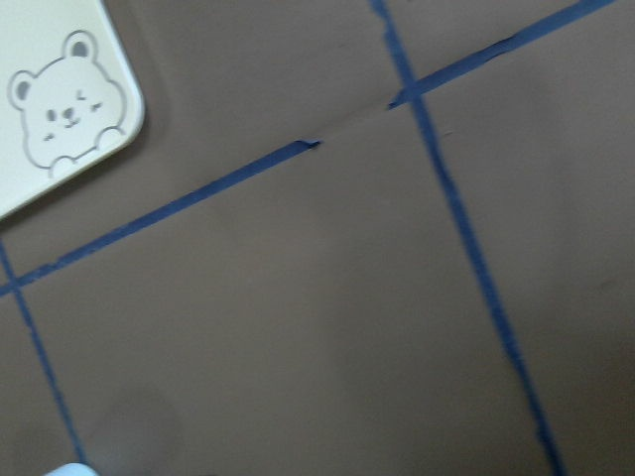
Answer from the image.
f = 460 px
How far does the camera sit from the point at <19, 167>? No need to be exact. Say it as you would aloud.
Three hundred eighty-eight millimetres
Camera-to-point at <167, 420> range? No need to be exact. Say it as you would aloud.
Three hundred seventy-seven millimetres
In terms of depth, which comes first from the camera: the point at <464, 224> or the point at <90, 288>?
The point at <464, 224>
